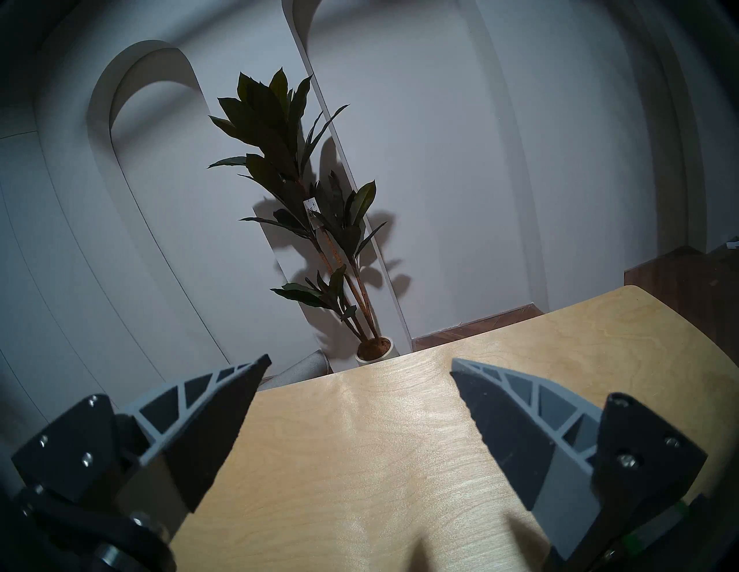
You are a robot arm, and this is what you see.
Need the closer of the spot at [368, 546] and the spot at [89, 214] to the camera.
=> spot at [368, 546]
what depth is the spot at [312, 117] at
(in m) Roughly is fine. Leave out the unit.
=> 1.2
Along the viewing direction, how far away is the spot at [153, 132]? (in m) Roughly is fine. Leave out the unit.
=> 1.4
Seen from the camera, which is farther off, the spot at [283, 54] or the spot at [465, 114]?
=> spot at [465, 114]
